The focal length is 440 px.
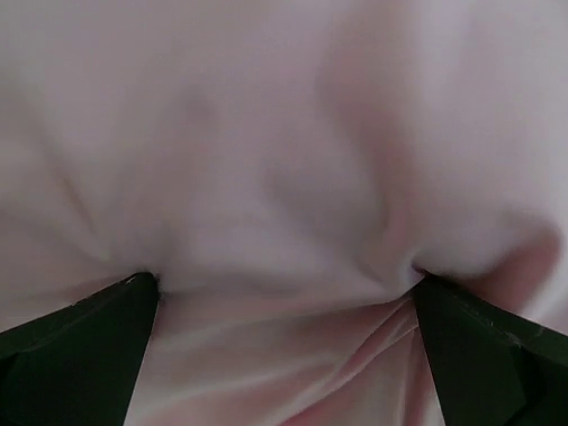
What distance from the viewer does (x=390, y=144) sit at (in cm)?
12.5

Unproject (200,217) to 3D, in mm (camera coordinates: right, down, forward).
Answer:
(-25, 1, 132)

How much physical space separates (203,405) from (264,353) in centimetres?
2.9

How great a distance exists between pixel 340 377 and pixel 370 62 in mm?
100

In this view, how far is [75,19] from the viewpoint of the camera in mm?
129

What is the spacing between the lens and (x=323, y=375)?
0.14 metres

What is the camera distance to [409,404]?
14.6 cm

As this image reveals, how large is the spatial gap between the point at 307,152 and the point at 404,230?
3.7 centimetres

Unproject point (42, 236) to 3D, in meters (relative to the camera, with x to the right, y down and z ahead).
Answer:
(-0.076, 0.007, 0.139)

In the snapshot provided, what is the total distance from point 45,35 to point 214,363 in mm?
112

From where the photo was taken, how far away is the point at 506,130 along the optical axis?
0.403 ft

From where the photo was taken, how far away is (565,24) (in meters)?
0.12

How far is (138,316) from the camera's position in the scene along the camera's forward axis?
0.14 metres

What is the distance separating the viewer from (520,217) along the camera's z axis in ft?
0.40

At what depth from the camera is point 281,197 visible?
5.21 inches

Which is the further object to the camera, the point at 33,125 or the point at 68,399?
the point at 33,125

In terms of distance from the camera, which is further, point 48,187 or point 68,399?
point 48,187

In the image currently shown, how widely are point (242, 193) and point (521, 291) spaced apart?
0.09 m

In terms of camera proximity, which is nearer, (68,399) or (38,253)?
(68,399)

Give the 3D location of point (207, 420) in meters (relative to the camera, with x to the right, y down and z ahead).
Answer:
(-0.027, 0.072, 0.149)

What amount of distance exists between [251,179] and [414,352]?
0.262ft
